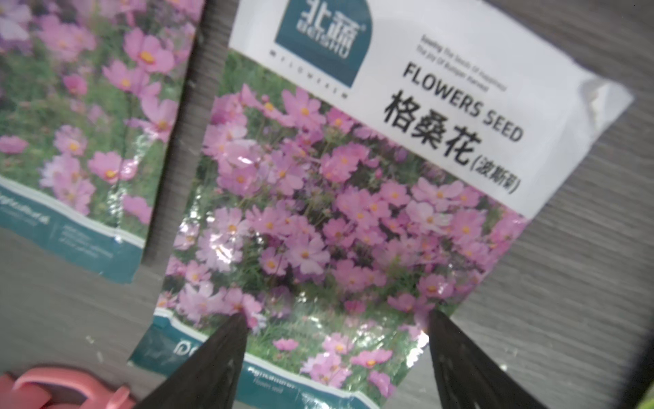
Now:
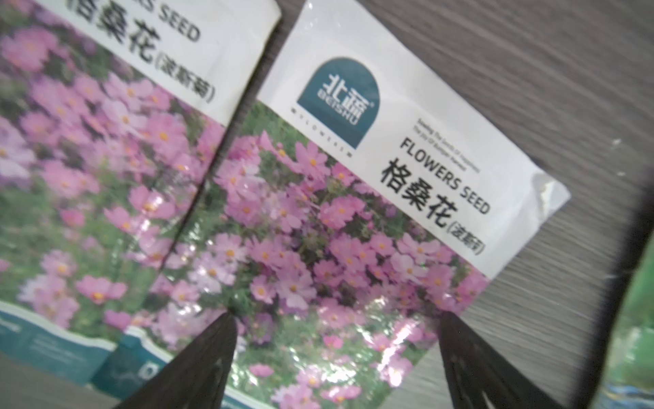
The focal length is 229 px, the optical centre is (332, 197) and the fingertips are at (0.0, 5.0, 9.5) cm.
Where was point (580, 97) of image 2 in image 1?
out of view
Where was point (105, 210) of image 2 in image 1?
[104, 68]
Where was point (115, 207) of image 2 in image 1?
[112, 61]
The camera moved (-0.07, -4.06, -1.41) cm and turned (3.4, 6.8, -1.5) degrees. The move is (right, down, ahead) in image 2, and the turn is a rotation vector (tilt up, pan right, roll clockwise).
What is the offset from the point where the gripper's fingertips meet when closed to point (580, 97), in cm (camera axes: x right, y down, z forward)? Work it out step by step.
Match in image 1: out of view, so can't triangulate
Depth ≈ 8.0 cm
Right of the camera ≈ 8.7 cm
Down from the camera ≈ -3.3 cm
Offset = (right, down, depth) − fingertips = (8.7, -3.3, 8.0) − (0.0, 5.0, 9.5) = (8.7, -8.3, -1.5) cm
Between the fingers? no
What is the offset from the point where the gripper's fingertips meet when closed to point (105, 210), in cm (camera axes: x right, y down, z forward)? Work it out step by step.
Match in image 1: (104, 68)
Lens distortion: small
Corrected for the turn = (104, 68) rotated by (-3.4, -6.8, 1.5) degrees = (56, 62)
Disparity in y = 62 − 210 = -148 px
Pixels from centre = 62 − 197 = -135 px
Depth = (focal length × move down − pixels from centre × move ahead) / disparity = (229 × (-4.06) − (-135) × (-1.41)) / (-148) = (-929.74 − 190.35) / (-148) = -1120.09 / (-148) = 7.6 cm
Right of the camera = (x − centre x) × depth / focal length = (105 − 332) × 7.6 / 229 = -7.5 cm
Down from the camera = (y − centre y) × depth / focal length = (210 − 197) × 7.6 / 229 = 0.4 cm
Offset = (right, down, depth) − fingertips = (-7.5, 0.4, 7.6) − (0.0, 5.0, 9.5) = (-7.5, -4.6, -1.9) cm
Between the fingers? no
